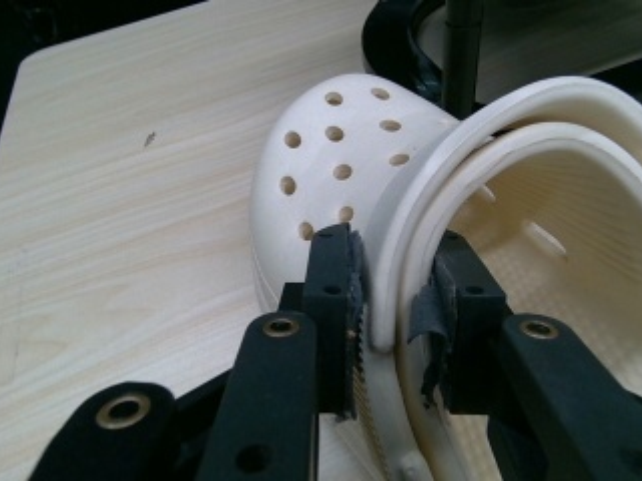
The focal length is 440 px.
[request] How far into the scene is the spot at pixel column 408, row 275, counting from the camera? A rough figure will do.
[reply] 9 cm
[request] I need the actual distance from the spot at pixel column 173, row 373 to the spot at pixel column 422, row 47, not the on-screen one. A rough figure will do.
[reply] 28 cm
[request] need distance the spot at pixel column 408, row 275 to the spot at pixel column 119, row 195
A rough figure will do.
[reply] 24 cm
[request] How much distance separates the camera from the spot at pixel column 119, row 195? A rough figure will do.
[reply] 28 cm
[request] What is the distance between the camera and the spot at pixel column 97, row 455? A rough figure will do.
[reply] 5 cm
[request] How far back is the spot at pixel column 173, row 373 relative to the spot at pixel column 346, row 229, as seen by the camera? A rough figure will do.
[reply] 8 cm
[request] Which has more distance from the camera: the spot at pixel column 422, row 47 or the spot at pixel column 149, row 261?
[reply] The spot at pixel column 422, row 47
